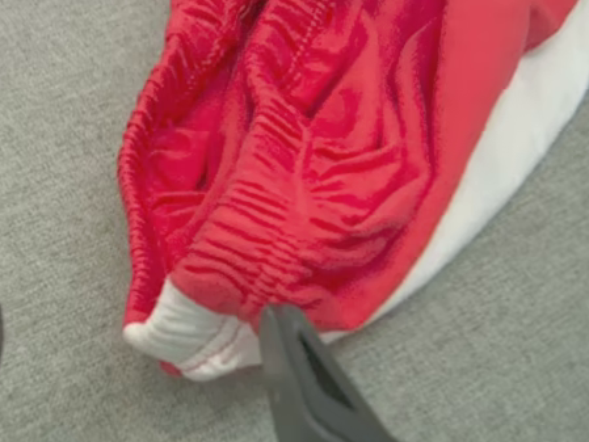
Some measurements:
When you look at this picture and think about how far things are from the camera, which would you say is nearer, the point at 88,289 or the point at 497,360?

For the point at 88,289 versus the point at 497,360, closer to the camera is the point at 88,289.

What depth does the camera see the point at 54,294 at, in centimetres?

Along the camera's viewing axis, the point at 54,294 is 14.7 cm out.

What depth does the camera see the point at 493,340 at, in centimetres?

Measured from the camera, the point at 493,340 is 18.2 cm away.

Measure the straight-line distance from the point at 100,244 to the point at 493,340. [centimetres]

The point at 493,340 lies at a distance from the point at 100,244 of about 10.4 cm.

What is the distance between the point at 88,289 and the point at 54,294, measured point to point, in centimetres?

Measured in 3D, the distance from the point at 88,289 to the point at 54,294 is 0.9 cm.

